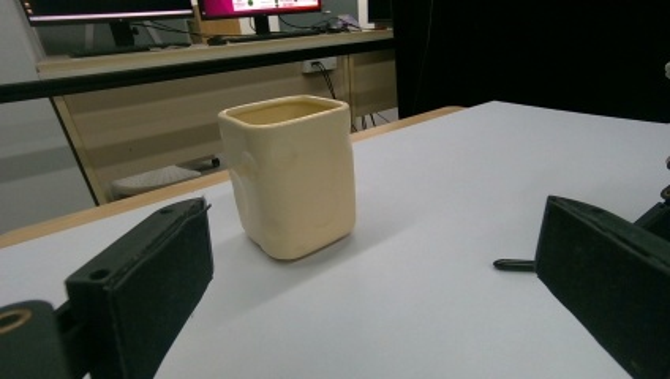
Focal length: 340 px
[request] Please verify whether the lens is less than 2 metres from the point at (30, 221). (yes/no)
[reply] Yes
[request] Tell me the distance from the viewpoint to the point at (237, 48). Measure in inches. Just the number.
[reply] 53.2
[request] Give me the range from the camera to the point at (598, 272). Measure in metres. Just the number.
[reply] 0.071
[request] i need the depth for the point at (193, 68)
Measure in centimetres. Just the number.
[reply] 102.9
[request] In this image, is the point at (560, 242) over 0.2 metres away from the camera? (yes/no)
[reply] No
